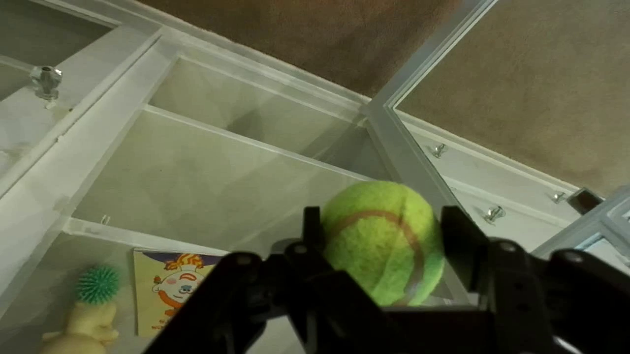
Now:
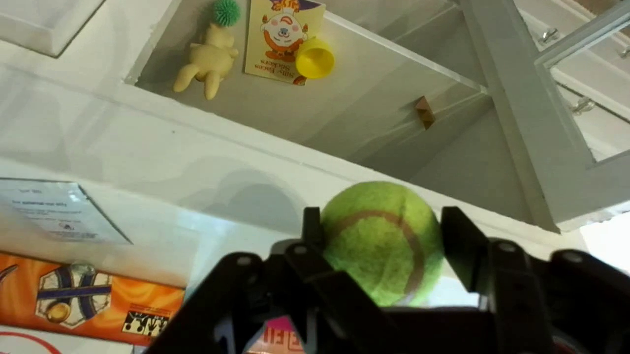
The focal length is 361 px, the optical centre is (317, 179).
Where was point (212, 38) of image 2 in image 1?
[77, 323]
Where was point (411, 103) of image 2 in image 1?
hidden
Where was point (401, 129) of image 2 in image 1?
out of view
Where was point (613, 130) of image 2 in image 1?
hidden
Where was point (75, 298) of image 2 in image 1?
out of view
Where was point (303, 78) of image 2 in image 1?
hidden
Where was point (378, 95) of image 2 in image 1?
hidden
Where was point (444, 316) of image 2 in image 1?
on the gripper
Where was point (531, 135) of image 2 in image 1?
out of view
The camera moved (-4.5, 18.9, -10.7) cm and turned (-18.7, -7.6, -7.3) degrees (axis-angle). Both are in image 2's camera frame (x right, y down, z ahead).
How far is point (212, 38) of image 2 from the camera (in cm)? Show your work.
Same point in image 1: (77, 323)
Lens distortion: small
With the camera's turn undone = (77, 323) rotated by (18.7, 7.6, 7.3) degrees = (145, 169)
Shift in y = 169 - 38 = 131 px
Pixels from centre = 169 - 179 = -10 px
Depth = (focal length * move down - pixels from centre * move ahead) / shift = (361 * 18.9 - (-10) * (-10.7)) / 131 = (6822.9 - 107) / 131 = 6715.9 / 131 = 51.3 cm
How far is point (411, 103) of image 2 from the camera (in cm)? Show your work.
Same point in image 1: hidden, so can't triangulate
Depth by eye ~ 63.7 cm
